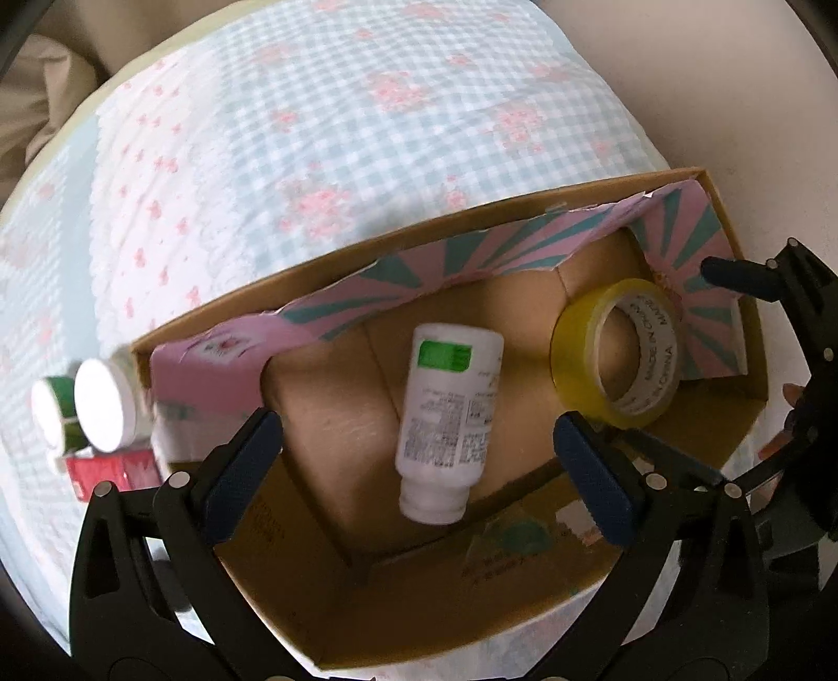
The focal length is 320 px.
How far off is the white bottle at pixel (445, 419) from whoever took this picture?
5.3 inches
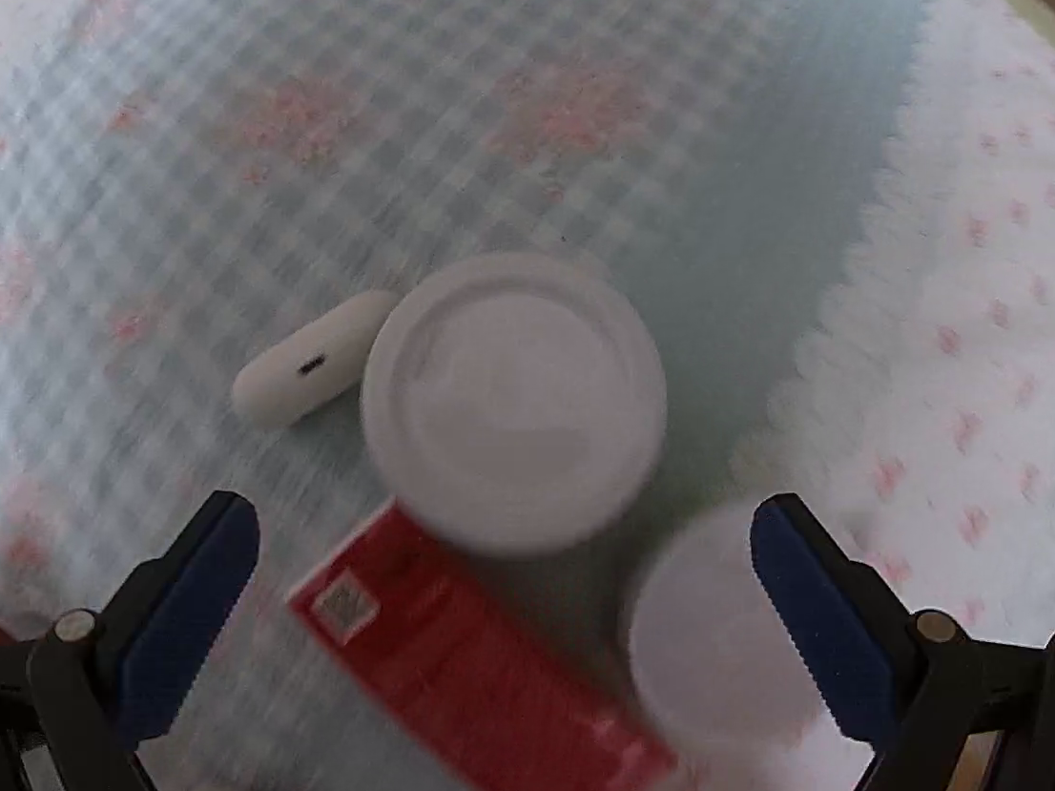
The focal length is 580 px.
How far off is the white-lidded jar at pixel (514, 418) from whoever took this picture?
4.9 inches
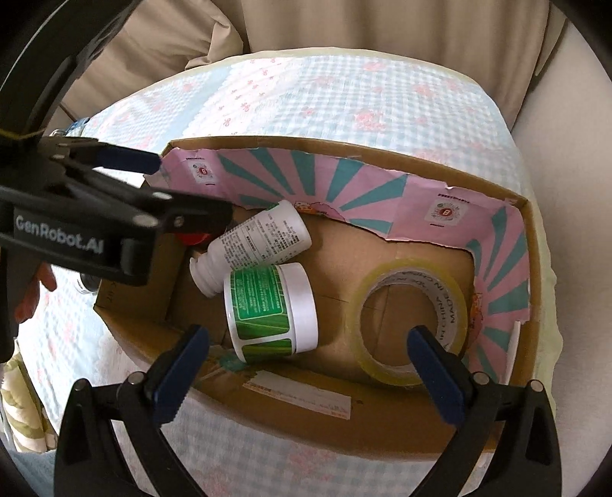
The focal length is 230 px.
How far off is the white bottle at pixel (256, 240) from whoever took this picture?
6.9 inches
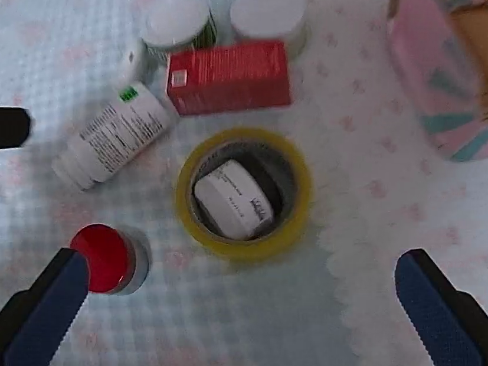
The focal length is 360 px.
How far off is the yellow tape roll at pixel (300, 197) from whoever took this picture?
9.3 inches
